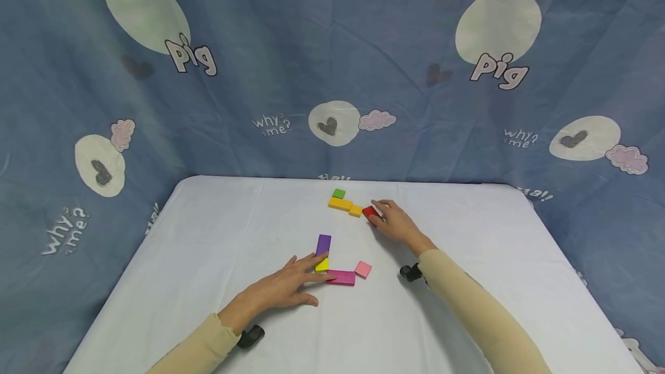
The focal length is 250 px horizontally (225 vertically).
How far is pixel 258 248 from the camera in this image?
0.573 meters

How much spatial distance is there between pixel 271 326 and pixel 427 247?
33.7 cm

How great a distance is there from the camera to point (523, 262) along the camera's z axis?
1.916ft

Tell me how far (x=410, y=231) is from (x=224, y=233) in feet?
1.404

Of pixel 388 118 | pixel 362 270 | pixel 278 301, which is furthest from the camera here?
pixel 388 118

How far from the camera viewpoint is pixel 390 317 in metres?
0.493

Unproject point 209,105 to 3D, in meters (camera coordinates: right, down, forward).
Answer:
(-0.294, -0.202, 0.562)

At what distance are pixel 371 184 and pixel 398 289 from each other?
0.327m

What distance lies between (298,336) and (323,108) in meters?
0.502

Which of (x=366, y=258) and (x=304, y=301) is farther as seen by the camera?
(x=366, y=258)

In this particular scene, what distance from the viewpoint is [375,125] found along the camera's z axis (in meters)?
0.613

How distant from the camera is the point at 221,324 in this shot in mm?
385

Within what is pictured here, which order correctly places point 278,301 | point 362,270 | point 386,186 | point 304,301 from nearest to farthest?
1. point 278,301
2. point 304,301
3. point 362,270
4. point 386,186

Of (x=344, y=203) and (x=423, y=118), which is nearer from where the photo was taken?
(x=423, y=118)

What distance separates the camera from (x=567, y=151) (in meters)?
0.623

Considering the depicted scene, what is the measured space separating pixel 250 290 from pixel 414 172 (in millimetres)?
540

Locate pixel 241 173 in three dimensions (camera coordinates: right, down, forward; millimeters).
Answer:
(-289, -42, 730)

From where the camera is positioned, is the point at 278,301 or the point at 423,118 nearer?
the point at 278,301

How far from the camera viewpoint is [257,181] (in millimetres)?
714

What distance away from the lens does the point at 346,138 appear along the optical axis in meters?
0.629

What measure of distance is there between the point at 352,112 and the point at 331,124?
5.6 cm

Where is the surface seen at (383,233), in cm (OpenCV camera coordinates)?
(9.9, 12.1, 58.9)

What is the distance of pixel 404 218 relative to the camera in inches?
22.04
